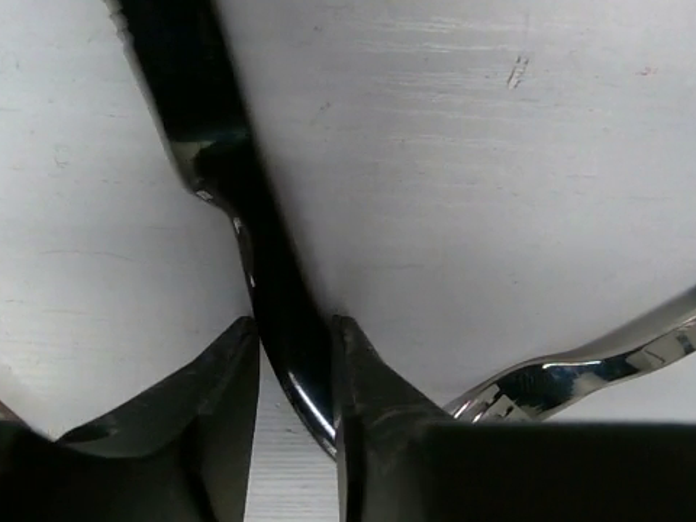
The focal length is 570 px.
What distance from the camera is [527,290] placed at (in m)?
0.146

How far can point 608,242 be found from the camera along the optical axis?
0.456 ft

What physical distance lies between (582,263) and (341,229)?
2.35 inches

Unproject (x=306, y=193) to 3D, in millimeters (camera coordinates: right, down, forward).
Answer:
(-9, -15, 128)

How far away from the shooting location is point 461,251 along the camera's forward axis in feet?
0.454

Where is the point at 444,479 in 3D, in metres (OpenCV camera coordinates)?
(0.006, 0.013, 0.035)

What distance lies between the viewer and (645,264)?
5.63 inches

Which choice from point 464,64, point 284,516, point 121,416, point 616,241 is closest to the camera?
point 121,416

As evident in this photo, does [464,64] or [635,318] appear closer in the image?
[464,64]

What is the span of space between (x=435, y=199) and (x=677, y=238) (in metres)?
0.060

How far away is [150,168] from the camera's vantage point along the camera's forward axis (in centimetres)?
12.2

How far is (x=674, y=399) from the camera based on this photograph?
6.72 inches

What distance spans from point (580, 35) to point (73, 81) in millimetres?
101

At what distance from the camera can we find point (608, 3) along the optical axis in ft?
0.359

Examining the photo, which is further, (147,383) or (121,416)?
(147,383)

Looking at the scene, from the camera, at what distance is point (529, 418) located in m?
0.167

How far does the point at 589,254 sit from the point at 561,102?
0.040m

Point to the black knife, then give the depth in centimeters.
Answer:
(176,41), 10.8 centimeters
